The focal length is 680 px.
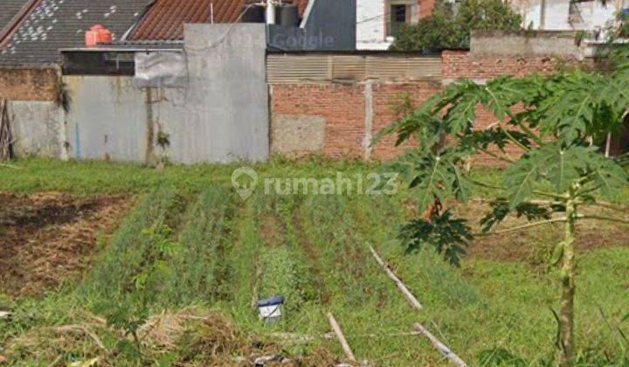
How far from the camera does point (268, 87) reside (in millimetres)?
13852

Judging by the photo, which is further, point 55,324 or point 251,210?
point 251,210

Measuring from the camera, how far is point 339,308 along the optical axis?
6.60 m

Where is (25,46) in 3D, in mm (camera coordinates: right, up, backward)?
(-7790, 3689, -18219)

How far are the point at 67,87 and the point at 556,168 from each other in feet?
43.1

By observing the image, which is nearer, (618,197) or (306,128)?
(618,197)

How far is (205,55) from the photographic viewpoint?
45.4 feet

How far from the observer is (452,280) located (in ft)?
24.7

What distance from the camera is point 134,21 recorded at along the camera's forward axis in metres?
18.6

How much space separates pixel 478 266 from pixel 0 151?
10746 millimetres

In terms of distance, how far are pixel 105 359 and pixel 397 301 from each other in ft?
10.7

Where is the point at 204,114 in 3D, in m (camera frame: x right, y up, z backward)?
(-2.29, 1.45, -14.09)

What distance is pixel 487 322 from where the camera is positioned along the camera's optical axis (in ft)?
19.6

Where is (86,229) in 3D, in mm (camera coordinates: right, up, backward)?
(-3433, -692, -10188)

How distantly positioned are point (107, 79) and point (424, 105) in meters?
11.8

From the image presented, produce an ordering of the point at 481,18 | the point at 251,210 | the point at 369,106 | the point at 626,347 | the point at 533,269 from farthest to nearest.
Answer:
the point at 481,18
the point at 369,106
the point at 251,210
the point at 533,269
the point at 626,347

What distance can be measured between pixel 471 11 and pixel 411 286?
1970 cm

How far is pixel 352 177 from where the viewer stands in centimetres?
1315

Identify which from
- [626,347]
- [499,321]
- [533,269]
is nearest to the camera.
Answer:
[626,347]

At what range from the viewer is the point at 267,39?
14.0 metres

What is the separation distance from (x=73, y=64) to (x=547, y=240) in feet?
35.0

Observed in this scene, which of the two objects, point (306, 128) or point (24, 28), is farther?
point (24, 28)

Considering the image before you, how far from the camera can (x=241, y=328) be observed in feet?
17.0
